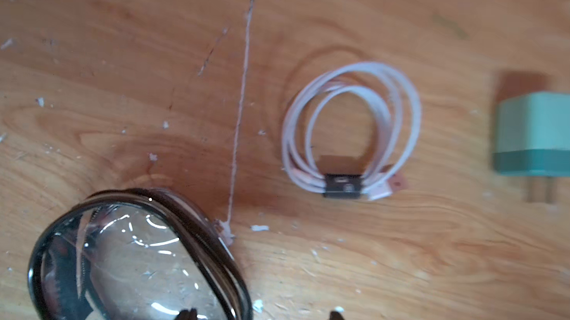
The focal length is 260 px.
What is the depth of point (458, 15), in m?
0.17
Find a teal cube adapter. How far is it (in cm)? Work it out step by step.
Location: (544, 135)
Edges: (543, 176), (547, 91)
Span in the image = √((547 − 543)² + (176 − 91)²) = 85 px
Actual span ≈ 4.7 cm
Distance from the camera = focal length × actual span / span in the image = 260 × 4.7 / 85 = 14.4 cm
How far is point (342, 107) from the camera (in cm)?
16.0
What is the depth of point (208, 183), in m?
0.15
